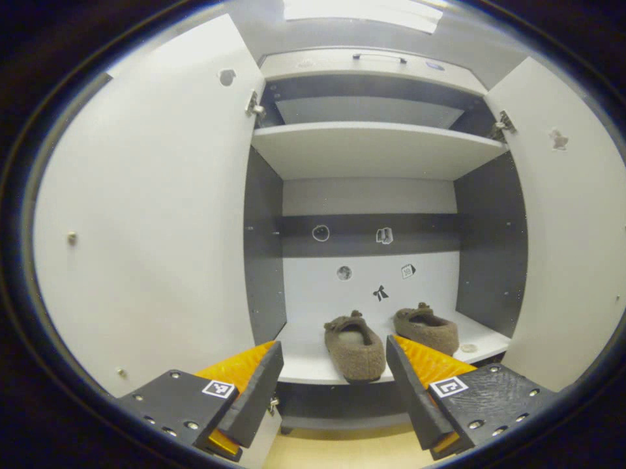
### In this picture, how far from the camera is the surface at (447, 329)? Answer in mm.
263 millimetres

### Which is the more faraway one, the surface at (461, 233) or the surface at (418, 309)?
The surface at (461, 233)

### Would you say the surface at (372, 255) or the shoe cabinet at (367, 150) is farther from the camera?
The surface at (372, 255)

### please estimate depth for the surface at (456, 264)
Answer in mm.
496 millimetres

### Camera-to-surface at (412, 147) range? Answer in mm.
353 millimetres

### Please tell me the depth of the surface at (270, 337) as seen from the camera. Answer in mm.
403 millimetres

